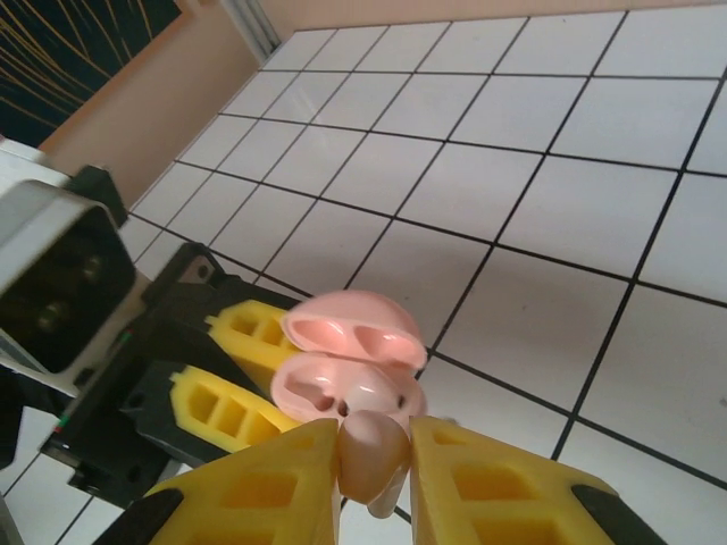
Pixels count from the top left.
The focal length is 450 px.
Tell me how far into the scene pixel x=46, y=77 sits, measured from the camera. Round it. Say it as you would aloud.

fifty-seven centimetres

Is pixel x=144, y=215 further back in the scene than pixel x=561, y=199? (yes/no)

yes

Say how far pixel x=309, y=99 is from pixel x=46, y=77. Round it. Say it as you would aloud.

thirty-four centimetres

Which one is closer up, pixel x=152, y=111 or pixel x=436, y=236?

pixel x=436, y=236

